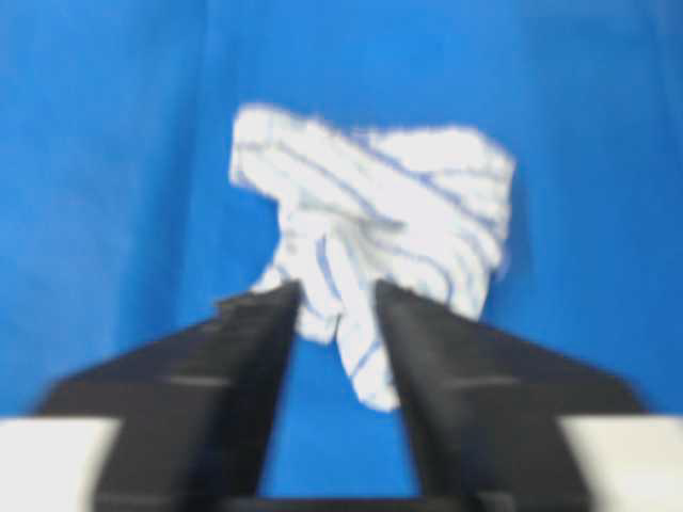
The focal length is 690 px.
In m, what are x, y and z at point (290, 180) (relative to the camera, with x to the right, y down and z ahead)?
(-0.024, -0.044, 0.355)

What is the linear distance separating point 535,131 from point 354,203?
0.121 m

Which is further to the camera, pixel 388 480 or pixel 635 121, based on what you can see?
pixel 635 121

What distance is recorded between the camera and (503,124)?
394mm

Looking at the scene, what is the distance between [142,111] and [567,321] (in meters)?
0.259

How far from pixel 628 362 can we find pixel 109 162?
0.288 meters

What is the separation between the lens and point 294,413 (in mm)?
324

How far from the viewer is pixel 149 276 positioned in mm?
352

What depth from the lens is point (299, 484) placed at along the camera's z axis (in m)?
0.310

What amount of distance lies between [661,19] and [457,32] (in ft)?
0.412

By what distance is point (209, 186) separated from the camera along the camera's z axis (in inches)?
14.82

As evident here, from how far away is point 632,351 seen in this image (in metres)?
0.334

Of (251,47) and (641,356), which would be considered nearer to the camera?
(641,356)

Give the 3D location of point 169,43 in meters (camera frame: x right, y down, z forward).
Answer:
(-0.101, -0.135, 0.419)

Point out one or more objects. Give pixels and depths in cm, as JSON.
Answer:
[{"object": "towel", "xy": [374, 224], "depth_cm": 34.1}]

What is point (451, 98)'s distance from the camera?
40.2 cm

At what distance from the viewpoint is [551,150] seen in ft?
1.266
